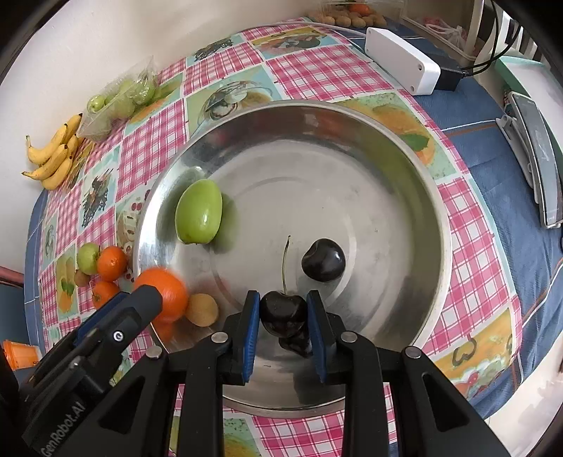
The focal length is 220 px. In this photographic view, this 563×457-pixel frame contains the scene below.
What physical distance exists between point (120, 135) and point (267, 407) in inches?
16.17

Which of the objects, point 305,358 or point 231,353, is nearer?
point 231,353

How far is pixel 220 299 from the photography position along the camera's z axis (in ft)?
0.523

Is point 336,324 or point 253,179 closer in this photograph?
point 336,324

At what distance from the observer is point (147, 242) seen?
15.7cm

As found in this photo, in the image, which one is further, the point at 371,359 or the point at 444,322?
the point at 444,322

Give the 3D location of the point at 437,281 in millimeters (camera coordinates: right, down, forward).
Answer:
(93, 24, 101)

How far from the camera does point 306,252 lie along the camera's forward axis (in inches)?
6.11

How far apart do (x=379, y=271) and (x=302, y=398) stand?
0.329 feet

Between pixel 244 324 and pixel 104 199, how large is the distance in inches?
11.39

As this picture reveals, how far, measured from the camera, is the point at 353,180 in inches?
6.18

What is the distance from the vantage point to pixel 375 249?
0.144 metres

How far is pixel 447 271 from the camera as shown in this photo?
99mm

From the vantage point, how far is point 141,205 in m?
0.202

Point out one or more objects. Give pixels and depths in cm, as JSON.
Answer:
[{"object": "blurred orange", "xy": [165, 293], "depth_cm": 12.0}, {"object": "steel bowl", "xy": [404, 168], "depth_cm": 12.7}, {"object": "green fruit", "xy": [198, 216], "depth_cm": 14.7}, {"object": "small brown fruit", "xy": [202, 309], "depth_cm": 14.3}, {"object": "stemmed dark cherry", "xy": [283, 311], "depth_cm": 11.1}]

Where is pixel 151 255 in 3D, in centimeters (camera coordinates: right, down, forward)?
(-10.8, 1.1, 15.8)

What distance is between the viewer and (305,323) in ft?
0.388

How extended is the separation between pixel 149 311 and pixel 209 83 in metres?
0.291
